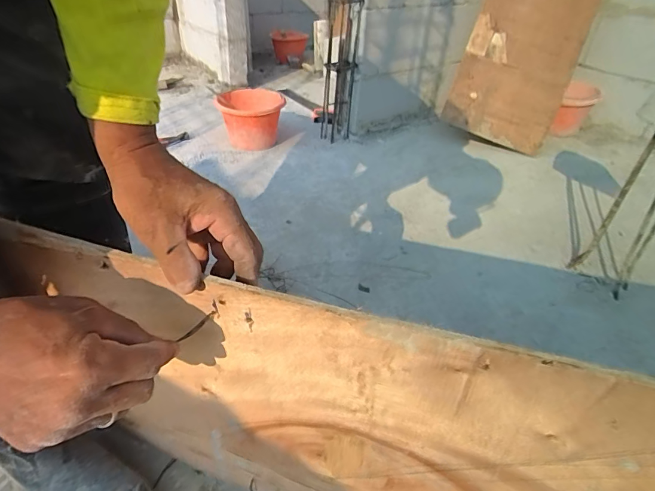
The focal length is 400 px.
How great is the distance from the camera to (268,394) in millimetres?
352

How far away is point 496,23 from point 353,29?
1.846 ft

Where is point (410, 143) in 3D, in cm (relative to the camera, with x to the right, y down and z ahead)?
(31.4, -38.7, 152.0)

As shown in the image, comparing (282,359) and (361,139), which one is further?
(361,139)

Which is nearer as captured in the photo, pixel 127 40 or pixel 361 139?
pixel 127 40

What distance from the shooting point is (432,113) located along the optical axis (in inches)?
66.29

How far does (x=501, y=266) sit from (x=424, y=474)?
664 mm

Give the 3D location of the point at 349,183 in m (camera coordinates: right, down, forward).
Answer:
(0.067, -0.193, 1.236)

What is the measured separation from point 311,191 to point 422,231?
0.352 meters

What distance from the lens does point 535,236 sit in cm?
102.4

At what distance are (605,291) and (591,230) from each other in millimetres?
278

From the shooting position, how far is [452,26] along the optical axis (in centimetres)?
157.0

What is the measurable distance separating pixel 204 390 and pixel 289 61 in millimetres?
2632

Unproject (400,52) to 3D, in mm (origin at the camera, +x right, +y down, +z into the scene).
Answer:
(270, -715, 1481)

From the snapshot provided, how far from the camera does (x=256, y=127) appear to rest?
1.340 m

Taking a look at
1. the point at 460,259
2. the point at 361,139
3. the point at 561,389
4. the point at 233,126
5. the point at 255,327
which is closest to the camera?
the point at 561,389

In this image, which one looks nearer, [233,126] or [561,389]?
[561,389]

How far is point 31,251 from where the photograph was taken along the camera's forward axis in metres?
0.342

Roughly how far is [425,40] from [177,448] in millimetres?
1565

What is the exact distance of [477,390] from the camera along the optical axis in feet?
0.867

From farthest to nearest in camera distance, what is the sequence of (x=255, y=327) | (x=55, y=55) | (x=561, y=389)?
1. (x=55, y=55)
2. (x=255, y=327)
3. (x=561, y=389)

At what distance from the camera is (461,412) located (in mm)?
282

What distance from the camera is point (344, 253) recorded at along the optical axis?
3.110ft
